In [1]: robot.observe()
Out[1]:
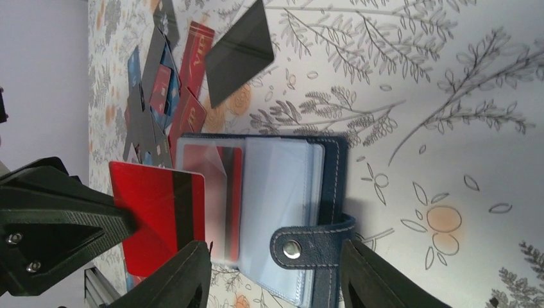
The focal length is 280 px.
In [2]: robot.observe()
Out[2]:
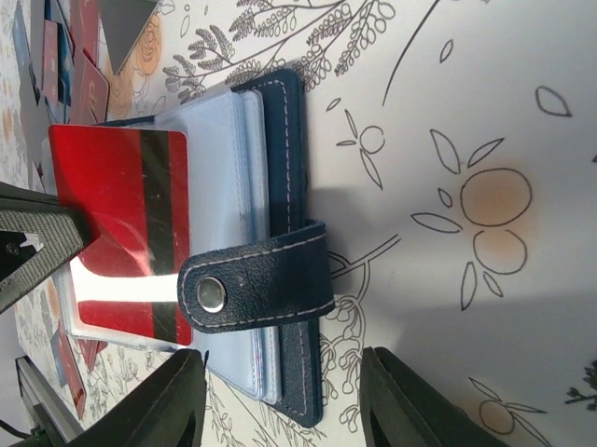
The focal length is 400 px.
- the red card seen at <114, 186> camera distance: 144 mm.
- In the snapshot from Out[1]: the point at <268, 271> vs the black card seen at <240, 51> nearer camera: The point at <268, 271>.
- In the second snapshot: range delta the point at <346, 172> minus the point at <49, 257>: -49 mm.
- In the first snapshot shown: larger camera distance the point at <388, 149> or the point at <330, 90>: The point at <330, 90>.
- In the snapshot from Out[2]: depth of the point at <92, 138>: 139 mm.
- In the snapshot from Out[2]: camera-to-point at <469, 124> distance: 78 mm.
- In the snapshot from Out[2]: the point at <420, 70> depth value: 83 mm.
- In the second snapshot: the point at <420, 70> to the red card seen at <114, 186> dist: 112 mm.
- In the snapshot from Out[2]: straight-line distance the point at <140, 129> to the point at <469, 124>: 106 mm.
